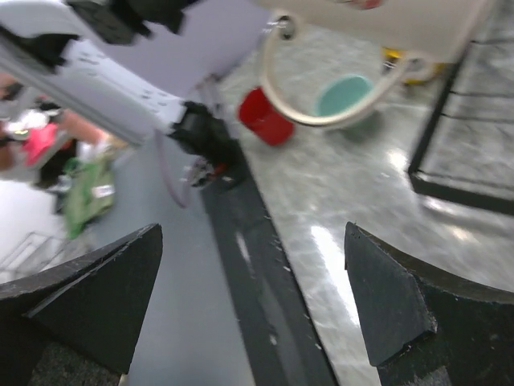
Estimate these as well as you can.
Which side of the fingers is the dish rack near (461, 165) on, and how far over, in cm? right: 26.9
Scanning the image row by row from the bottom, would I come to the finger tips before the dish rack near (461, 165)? yes
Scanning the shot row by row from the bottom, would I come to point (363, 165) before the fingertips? no
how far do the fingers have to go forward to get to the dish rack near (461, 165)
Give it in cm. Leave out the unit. 21.6
